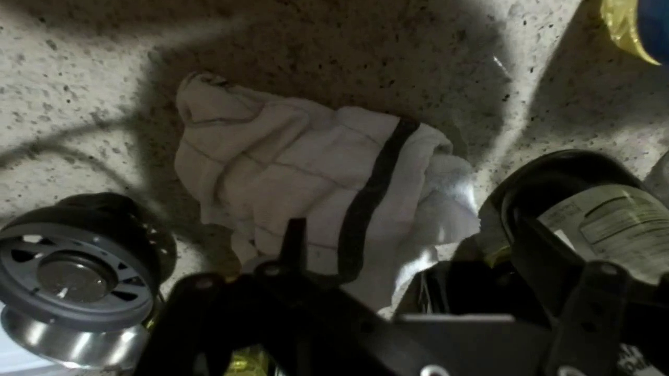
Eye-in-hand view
In terms of depth, which comes first from the camera: the crumpled white towel located at (308, 167) or the spot at pixel (84, 321)? Reply in plain English.
From the camera's viewpoint, the closer of the crumpled white towel located at (308, 167) and the spot at pixel (84, 321) is the crumpled white towel located at (308, 167).
Tell me the distance from the camera to the spot at pixel (437, 36). [cm] Reply in plain English.
The spot at pixel (437, 36) lies at roughly 20.2 centimetres from the camera.
the spot at pixel (124, 343) further from lens than the spot at pixel (227, 186)
Return a boolean.
True
